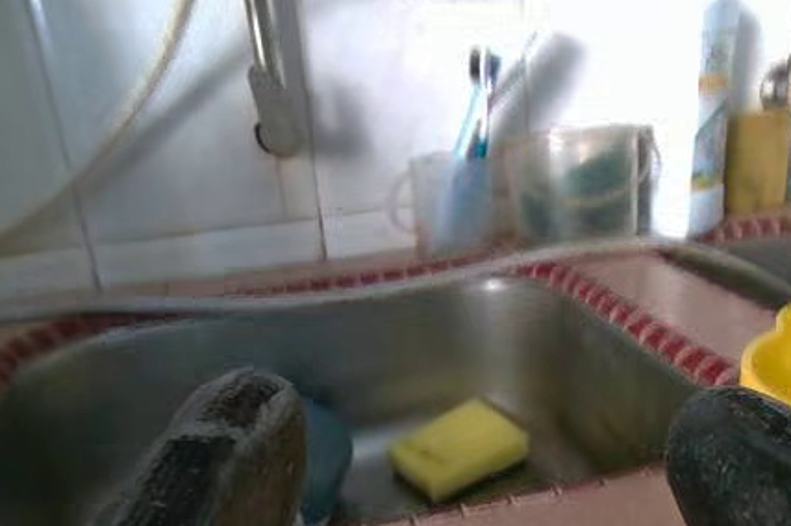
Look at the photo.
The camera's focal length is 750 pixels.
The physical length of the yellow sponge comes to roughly 9.5 cm.
